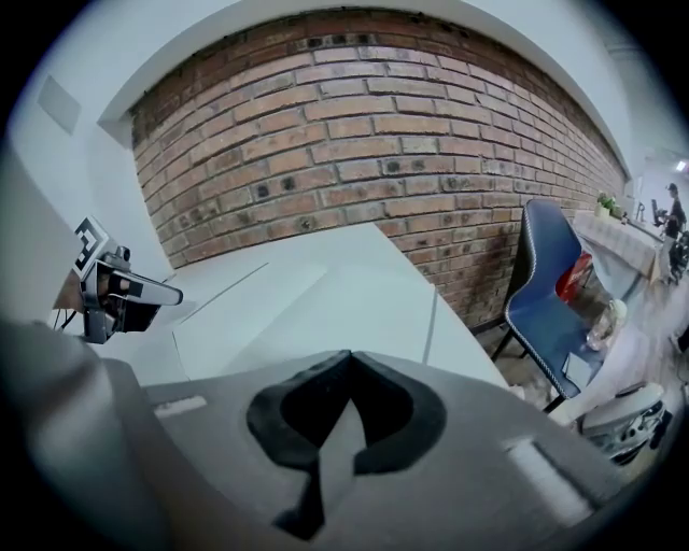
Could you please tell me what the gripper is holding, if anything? Nothing that can be seen
At what distance from the camera does the spot at pixel 363,297 appear in centimetres? Number only. 19.0
Tell me if the spot at pixel 388,299 is nearer to the camera than 9 centimeters. Reply YES or NO. NO
How far is the spot at pixel 338,309 from me, looking through this camera in centimetres? Number only. 17.8
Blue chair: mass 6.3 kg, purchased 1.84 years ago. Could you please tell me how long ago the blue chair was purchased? The blue chair was purchased 1.84 years ago.
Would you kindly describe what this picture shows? A wide-angle view from a gripper shows a white table against a brick wall, with another device bearing a black-and-white marker on the left and a blue chair on the right.
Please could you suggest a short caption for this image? White table beside a brick wall
